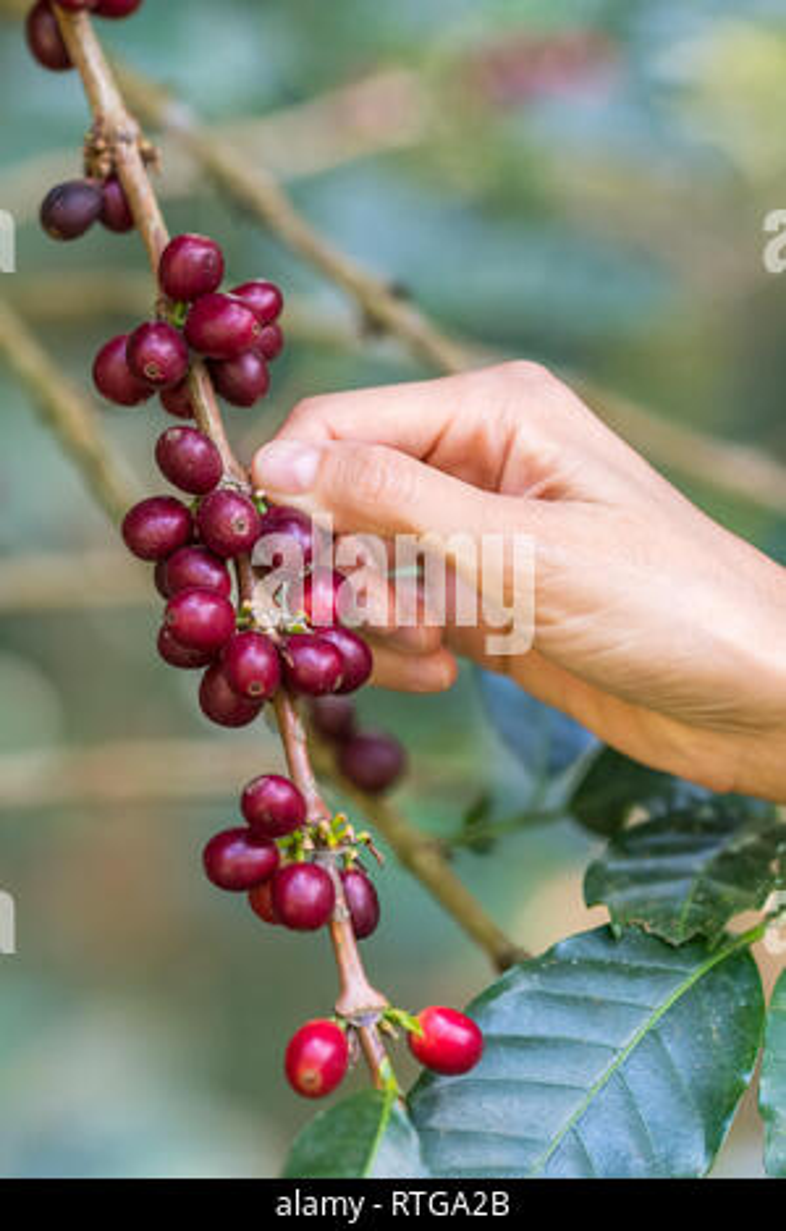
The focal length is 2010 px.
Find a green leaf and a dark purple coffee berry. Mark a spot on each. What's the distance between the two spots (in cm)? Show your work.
Green leaf: at (601, 1064), depth ≈ 48.4 cm
Dark purple coffee berry: at (360, 902), depth ≈ 45.3 cm
Gap across the image ≈ 7.2 cm
Depth gap = 48.4 - 45.3 = 3.1 cm
Distance = √(gap across the image² + depth gap²) = √(7.2² + 3.1²) = 7.8 cm
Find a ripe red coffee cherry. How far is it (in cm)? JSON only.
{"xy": [315, 1059], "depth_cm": 43.3}
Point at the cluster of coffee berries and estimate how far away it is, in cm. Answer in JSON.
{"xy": [197, 333], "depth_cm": 47.7}
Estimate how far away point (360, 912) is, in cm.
45.3
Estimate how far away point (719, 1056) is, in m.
0.488
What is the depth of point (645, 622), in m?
0.514
